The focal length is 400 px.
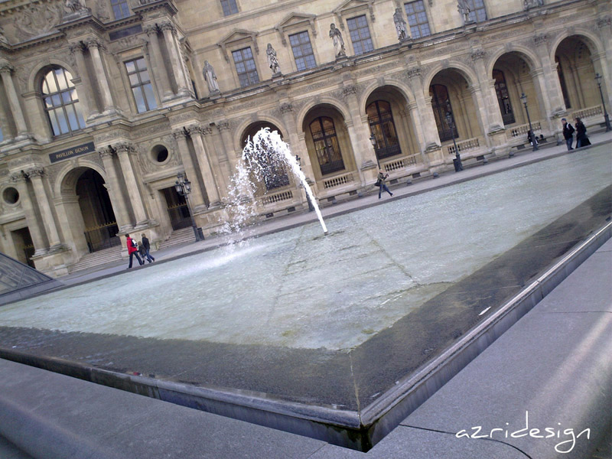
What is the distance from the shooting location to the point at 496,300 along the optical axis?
2672 millimetres

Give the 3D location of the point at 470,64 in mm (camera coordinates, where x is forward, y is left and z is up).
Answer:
(27531, -11388, 11442)

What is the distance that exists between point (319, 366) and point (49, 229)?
30495 mm

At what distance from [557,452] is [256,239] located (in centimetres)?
1468

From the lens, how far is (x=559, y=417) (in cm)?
154

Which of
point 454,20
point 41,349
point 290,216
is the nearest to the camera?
point 41,349

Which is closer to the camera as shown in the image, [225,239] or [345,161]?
[225,239]

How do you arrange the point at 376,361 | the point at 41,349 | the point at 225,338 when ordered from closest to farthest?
1. the point at 376,361
2. the point at 225,338
3. the point at 41,349

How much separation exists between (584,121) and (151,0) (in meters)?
31.2

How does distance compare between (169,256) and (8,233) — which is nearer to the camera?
(169,256)

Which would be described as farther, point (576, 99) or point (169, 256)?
point (576, 99)

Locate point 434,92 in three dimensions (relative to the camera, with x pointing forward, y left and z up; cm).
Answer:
(3161, -1027, 1094)

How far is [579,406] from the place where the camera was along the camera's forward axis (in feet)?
5.16

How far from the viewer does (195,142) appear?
87.6 feet

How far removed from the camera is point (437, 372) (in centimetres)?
195

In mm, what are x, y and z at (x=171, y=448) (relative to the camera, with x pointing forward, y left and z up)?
(1902, 644, -1051)

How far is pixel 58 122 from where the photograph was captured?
92.7 feet

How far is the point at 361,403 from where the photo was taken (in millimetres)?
1762

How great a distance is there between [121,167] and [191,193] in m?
5.05

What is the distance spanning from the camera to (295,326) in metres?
3.59

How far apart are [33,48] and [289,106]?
1798 centimetres

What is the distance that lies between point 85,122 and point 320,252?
86.2 feet

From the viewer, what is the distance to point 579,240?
361 cm
